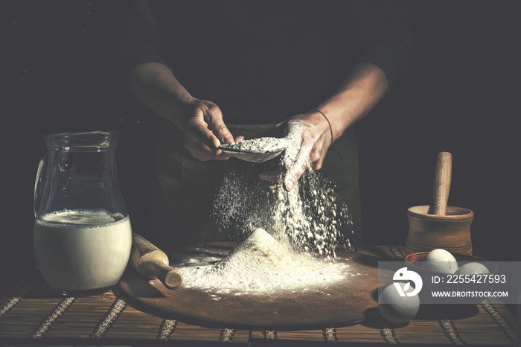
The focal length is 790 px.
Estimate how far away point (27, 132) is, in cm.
163.9
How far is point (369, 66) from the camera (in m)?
1.413
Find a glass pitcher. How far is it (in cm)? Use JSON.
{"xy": [80, 213], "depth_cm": 107.1}
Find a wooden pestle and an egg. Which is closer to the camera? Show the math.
Wooden pestle: pixel (442, 182), depth ≈ 123.6 cm
Egg: pixel (397, 305), depth ≈ 96.8 cm
Depths: 96.8 < 123.6
Answer: egg
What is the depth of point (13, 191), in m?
1.646
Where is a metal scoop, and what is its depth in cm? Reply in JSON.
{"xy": [255, 152], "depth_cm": 118.6}
